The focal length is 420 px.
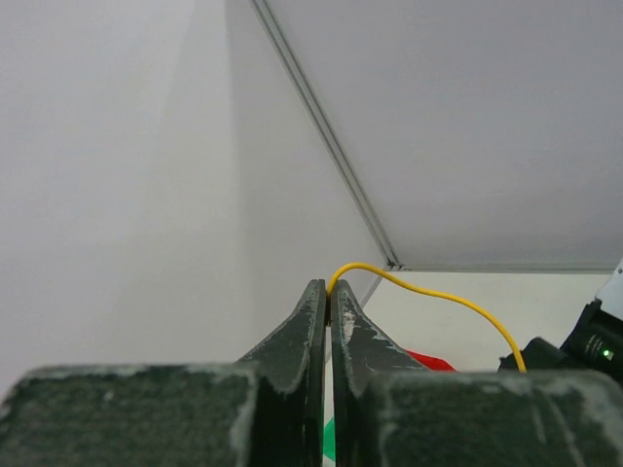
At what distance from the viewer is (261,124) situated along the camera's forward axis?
3.125 feet

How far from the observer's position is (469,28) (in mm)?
746

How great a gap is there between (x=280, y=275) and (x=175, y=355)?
11.25 inches

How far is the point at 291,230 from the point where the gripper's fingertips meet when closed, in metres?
0.852

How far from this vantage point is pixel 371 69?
910mm

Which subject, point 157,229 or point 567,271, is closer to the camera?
point 157,229

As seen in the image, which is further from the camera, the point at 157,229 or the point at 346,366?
the point at 157,229

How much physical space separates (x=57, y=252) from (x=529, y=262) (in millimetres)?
975

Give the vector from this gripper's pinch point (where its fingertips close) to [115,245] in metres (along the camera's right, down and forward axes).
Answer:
(-0.336, 0.001, 0.575)

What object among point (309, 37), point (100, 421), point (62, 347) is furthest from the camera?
point (309, 37)

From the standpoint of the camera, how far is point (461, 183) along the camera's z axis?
0.959 meters

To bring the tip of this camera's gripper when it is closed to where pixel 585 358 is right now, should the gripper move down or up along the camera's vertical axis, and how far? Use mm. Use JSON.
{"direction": "down", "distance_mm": 105}

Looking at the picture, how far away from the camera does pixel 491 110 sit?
2.680 ft

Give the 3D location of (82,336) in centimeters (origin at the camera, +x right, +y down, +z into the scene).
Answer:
(-36.1, 16.2, 68.0)

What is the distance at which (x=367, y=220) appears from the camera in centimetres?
118.9

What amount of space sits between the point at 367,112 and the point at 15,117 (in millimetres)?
674

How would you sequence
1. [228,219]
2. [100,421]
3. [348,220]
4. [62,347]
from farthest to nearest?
1. [348,220]
2. [228,219]
3. [62,347]
4. [100,421]

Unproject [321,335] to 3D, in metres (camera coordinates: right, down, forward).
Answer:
(0.002, 0.023, 0.097)

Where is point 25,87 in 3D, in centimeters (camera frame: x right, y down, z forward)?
(-42.4, -21.8, 64.6)

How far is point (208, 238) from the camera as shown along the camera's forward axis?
0.847m

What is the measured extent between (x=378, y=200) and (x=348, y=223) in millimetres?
101

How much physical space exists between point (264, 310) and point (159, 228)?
0.950ft

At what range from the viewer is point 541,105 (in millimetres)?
758

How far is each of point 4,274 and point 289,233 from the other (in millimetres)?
541

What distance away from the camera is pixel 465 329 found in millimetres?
873

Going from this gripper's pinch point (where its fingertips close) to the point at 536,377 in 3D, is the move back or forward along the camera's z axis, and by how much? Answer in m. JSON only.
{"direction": "back", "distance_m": 0.117}
